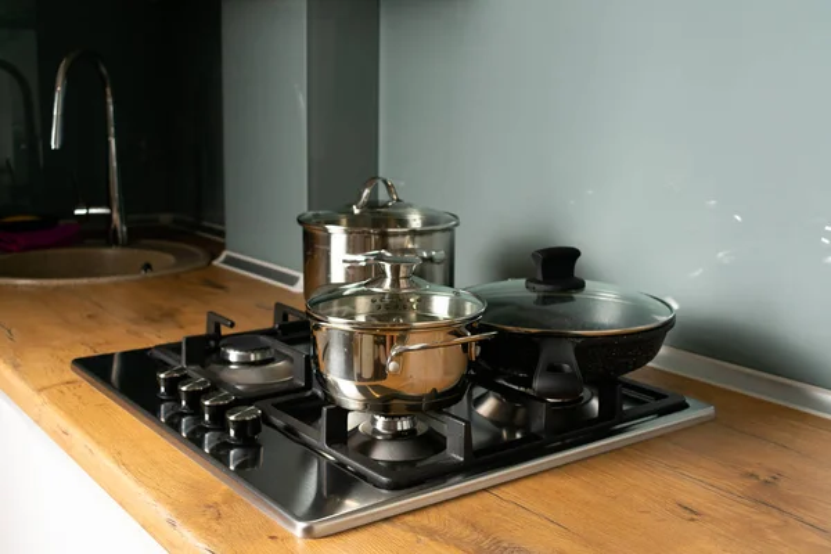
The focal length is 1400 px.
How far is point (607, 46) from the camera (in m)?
1.919
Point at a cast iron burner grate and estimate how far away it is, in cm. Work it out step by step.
Location: (468, 430)
Endpoints: (269, 421), (684, 405)
Size in the image = sqrt((684 - 269)**2 + (421 - 405)**2) = 415 px
Actual size ~ 46.4 cm
Depth = focal length * actual size / size in the image = 1400 * 46.4 / 415 = 156.5 cm
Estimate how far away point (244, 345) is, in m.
1.814
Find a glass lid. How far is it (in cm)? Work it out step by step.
Location: (568, 302)
Endpoints: (468, 290), (673, 313)
Size in the image = sqrt((673 - 468)**2 + (313 - 290)**2) = 206 px
Actual size ~ 24.9 cm
Depth = focal length * actual size / size in the image = 1400 * 24.9 / 206 = 169.2 cm
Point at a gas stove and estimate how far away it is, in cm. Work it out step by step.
Location: (356, 449)
Endpoints: (74, 366), (711, 416)
Size in the image = sqrt((711 - 74)**2 + (416 - 366)**2) = 639 px
Actual size ~ 71.6 cm
Depth = focal length * actual size / size in the image = 1400 * 71.6 / 639 = 156.9 cm
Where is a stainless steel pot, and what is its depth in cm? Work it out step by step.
Location: (394, 340)
Endpoints: (313, 340), (495, 334)
Size in the image = sqrt((495 - 313)**2 + (340 - 334)**2) = 182 px
Actual size ~ 19.3 cm
Depth = focal length * actual size / size in the image = 1400 * 19.3 / 182 = 148.5 cm
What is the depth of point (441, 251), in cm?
191.3
